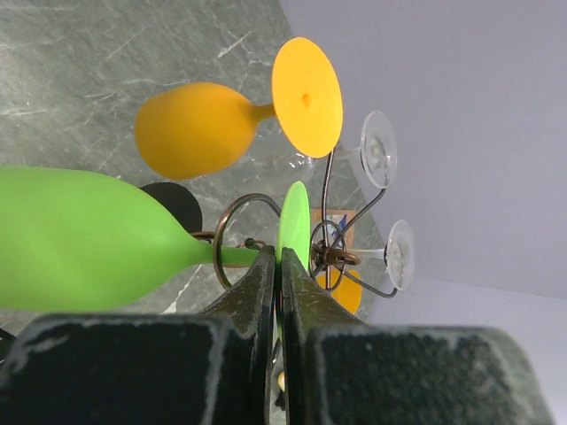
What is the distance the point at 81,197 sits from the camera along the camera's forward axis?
17.8cm

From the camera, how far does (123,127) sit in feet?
1.52

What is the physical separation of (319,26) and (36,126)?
0.55 metres

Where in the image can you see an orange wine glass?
[190, 128]

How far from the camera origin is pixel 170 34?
1.683ft

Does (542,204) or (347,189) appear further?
(347,189)

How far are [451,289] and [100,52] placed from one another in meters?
1.05

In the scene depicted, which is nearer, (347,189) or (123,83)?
(123,83)

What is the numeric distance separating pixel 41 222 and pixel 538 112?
740 mm

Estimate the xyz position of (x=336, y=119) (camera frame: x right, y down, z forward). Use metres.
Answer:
(0.038, -0.068, 0.249)

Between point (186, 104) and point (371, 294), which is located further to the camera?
point (371, 294)

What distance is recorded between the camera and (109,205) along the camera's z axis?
181mm

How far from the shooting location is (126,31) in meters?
0.46

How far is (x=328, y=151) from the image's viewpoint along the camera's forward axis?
0.24 meters

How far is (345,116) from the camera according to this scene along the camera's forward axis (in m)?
0.84

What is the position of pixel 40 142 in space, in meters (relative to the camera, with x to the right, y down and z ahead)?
(-0.277, -0.083, 0.392)

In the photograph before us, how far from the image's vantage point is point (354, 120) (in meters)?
0.82

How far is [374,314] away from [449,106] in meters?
0.67
